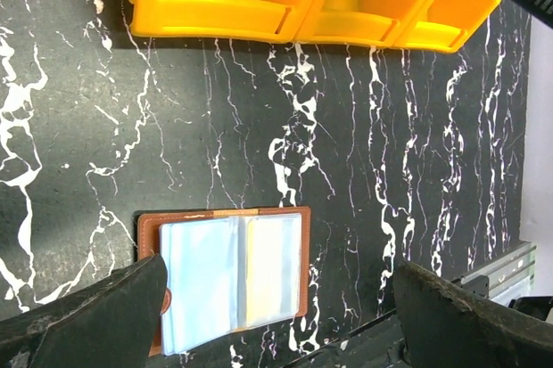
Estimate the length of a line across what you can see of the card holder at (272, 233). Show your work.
Real span: about 9.8 cm
Edge pixels: (222, 210), (228, 332)
Span in pixels = sqrt((228 - 222)^2 + (332 - 210)^2) = 122 px
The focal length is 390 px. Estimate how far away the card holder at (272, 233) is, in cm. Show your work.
Distance from the camera = focal length * real span / span in pixels = 390 * 9.8 / 122 = 31.3 cm
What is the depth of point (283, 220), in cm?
33.8
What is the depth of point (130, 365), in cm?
11.5
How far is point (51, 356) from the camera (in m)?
0.08
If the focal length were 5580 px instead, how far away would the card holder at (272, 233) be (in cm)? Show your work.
Distance from the camera = focal length * real span / span in pixels = 5580 * 9.8 / 122 = 448.2 cm
